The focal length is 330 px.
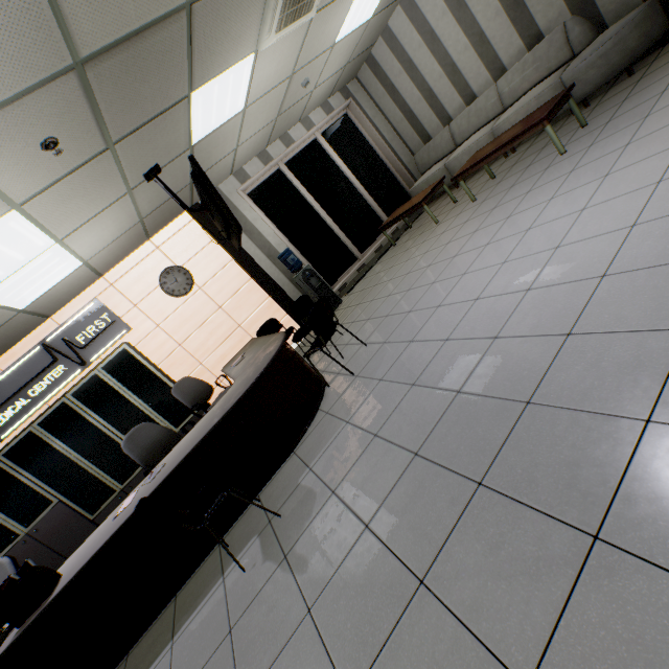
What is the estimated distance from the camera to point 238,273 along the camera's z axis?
6.58 metres

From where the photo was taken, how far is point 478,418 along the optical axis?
1910mm

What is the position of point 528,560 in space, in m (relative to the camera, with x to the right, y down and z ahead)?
(0.71, 0.83, 1.22)

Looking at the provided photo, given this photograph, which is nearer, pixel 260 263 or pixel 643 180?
pixel 643 180

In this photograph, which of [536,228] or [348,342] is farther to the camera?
[348,342]

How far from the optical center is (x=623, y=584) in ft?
3.30

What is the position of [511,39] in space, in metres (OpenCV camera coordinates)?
(2.90, -4.83, 5.47)

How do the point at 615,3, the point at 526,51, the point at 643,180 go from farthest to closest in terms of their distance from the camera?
the point at 526,51 → the point at 615,3 → the point at 643,180

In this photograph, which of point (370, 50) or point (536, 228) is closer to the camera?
point (536, 228)

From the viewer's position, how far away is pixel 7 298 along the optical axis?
157 inches

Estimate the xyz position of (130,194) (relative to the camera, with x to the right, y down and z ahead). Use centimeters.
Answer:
(-261, -178, 427)

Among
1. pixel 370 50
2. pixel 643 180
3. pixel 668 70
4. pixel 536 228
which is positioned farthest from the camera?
pixel 370 50

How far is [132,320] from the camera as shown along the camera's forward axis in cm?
585

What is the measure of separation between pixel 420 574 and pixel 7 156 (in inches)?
150

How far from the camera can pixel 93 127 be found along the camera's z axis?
2.88 metres

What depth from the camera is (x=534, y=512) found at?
4.36 feet

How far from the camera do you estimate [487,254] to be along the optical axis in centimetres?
352

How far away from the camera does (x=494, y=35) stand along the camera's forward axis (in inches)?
219

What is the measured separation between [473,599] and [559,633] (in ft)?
0.98

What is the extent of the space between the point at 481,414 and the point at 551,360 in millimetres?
482

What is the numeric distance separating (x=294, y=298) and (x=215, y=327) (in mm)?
1671

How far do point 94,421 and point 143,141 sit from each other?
4.07 metres

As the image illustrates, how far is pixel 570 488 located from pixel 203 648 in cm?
238
